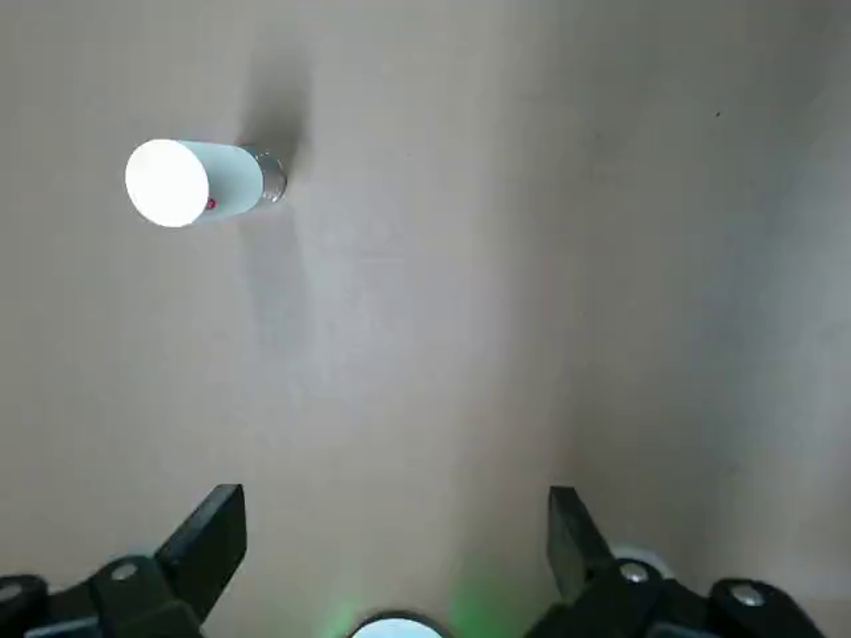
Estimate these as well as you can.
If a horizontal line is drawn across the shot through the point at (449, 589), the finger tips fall above it.
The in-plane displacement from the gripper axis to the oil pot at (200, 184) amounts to 15 centimeters to the left and 12 centimeters up.
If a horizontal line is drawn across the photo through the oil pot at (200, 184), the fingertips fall below it.
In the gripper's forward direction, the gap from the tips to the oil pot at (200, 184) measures 22 centimeters.
